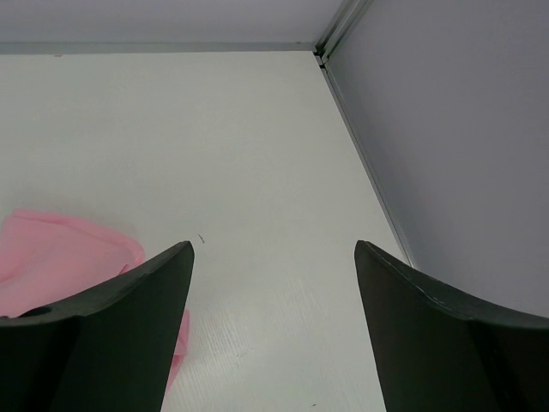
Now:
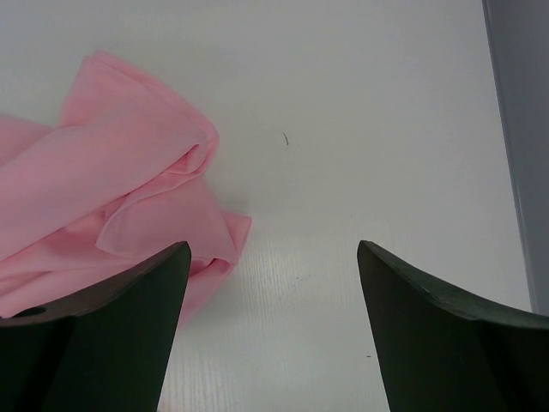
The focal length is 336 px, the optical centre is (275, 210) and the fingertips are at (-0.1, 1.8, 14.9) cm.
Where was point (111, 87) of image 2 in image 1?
[36, 235]
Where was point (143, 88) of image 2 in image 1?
[67, 229]
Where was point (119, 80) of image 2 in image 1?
[43, 227]
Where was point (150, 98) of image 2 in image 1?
[76, 234]
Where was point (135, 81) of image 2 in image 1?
[58, 225]
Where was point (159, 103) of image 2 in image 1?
[85, 236]
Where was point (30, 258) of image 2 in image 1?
out of view
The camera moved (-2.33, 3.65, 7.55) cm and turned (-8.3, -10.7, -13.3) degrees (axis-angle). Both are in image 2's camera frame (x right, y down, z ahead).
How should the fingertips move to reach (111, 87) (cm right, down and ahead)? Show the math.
In image 1: (36, 235)
Lens distortion: small
With the camera's turn undone = (36, 235) rotated by (8.3, 10.7, 13.3) degrees = (124, 143)
Parallax in y = 143 - 87 = 56 px
Pixels from centre = 143 - 210 = -67 px
Depth = (focal length * move down - pixels from centre * move ahead) / parallax = (336 * 3.65 - (-67) * 7.55) / 56 = (1226.4 - (-505.85)) / 56 = 1732.25 / 56 = 30.9 cm
Right of the camera ~ -15.2 cm
Down from the camera ~ -11.5 cm
From the fingertips = (right, down, depth) - fingertips = (-15.2, -11.5, 30.9) - (-0.1, 1.8, 14.9) = (-15.1, -13.3, 16.0) cm
Would the fingertips close on that exact spot? no
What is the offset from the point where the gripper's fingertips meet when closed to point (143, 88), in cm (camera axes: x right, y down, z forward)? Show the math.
In image 1: (67, 229)
Lens distortion: small
With the camera's turn undone = (67, 229) rotated by (8.3, 10.7, 13.3) degrees = (150, 143)
Parallax in y = 143 - 88 = 55 px
Pixels from centre = 143 - 210 = -67 px
Depth = (focal length * move down - pixels from centre * move ahead) / parallax = (336 * 3.65 - (-67) * 7.55) / 55 = (1226.4 - (-505.85)) / 55 = 1732.25 / 55 = 31.5 cm
Right of the camera ~ -12.5 cm
Down from the camera ~ -11.6 cm
From the fingertips = (right, down, depth) - fingertips = (-12.5, -11.6, 31.5) - (-0.1, 1.8, 14.9) = (-12.4, -13.4, 16.6) cm
Would the fingertips close on that exact spot? no
